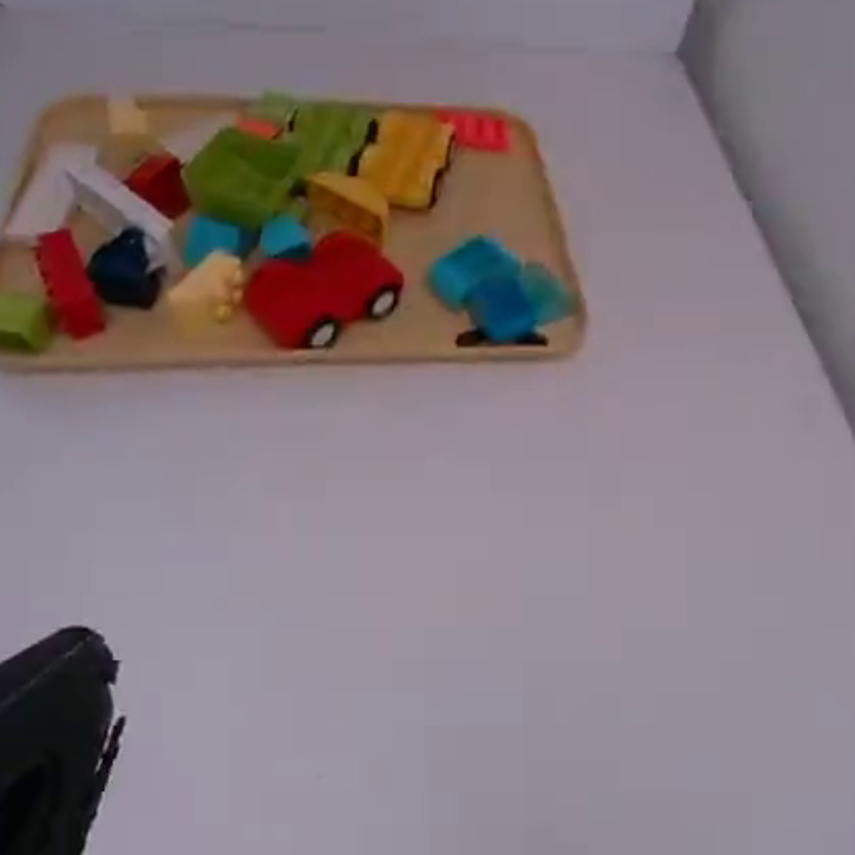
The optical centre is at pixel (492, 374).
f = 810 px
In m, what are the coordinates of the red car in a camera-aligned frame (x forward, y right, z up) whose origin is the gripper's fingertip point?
[0.394, -0.117, 0.079]
